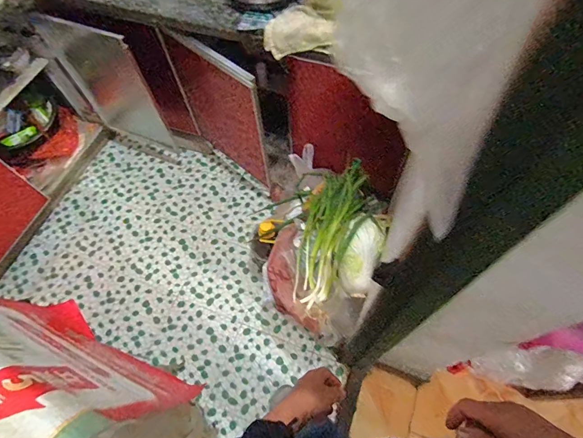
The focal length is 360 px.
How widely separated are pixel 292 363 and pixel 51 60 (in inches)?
59.63

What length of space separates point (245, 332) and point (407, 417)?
0.656 m

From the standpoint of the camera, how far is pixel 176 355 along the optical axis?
1.383 metres

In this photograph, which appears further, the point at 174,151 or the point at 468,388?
the point at 174,151

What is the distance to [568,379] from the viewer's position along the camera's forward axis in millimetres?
798

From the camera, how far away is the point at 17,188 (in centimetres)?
146.7

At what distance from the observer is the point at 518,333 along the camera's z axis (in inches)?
25.09

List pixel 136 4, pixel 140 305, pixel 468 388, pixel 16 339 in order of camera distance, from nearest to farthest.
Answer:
pixel 16 339, pixel 136 4, pixel 468 388, pixel 140 305

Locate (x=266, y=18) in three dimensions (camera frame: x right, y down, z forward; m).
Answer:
(-0.079, -0.624, 1.112)

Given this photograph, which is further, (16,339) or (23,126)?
(23,126)

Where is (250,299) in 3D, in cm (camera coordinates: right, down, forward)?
(-16.3, 31.8, 141.5)

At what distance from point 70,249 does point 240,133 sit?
933 mm

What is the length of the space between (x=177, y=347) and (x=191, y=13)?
1.195 metres

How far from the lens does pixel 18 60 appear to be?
1.348 m

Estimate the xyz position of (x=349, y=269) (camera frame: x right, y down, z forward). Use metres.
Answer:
(0.161, 0.141, 0.989)

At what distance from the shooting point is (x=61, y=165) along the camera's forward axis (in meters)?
1.656

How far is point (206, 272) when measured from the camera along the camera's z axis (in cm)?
153.1

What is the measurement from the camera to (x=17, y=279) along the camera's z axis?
1.538 meters

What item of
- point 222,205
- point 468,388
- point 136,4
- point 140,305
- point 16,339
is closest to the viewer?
point 16,339

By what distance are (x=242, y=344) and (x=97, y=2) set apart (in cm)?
132.0

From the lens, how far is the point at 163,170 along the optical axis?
1.739 metres

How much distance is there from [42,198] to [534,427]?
5.972 feet

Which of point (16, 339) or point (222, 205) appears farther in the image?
point (222, 205)
